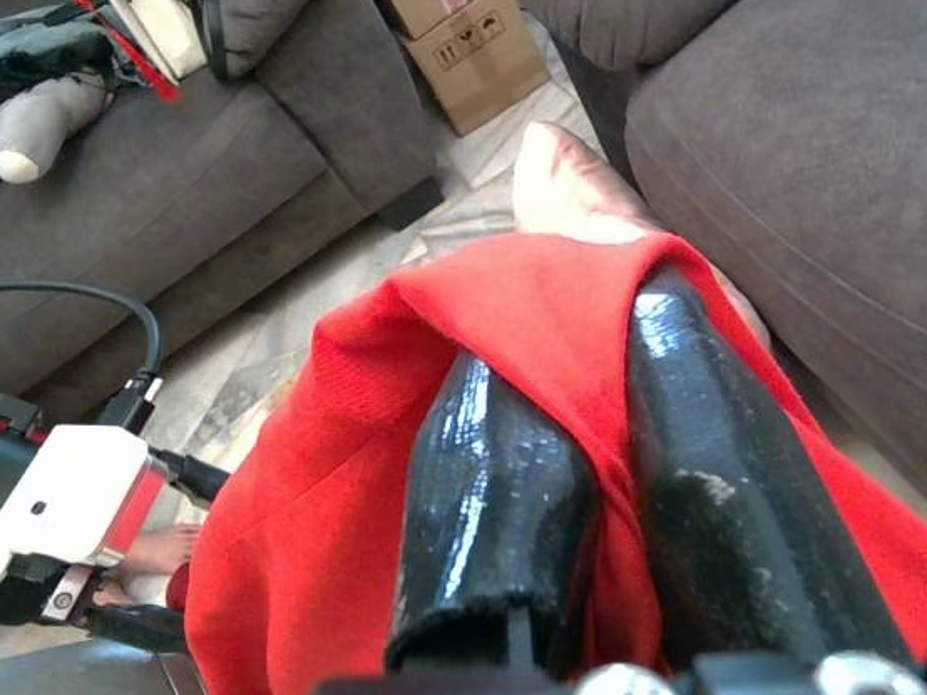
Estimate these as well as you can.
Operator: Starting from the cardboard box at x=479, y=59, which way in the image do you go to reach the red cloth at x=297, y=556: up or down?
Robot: Down.
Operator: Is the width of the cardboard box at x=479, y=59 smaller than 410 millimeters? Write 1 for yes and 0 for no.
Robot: 1
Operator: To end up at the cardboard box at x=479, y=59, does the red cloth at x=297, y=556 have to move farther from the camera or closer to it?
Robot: Farther.
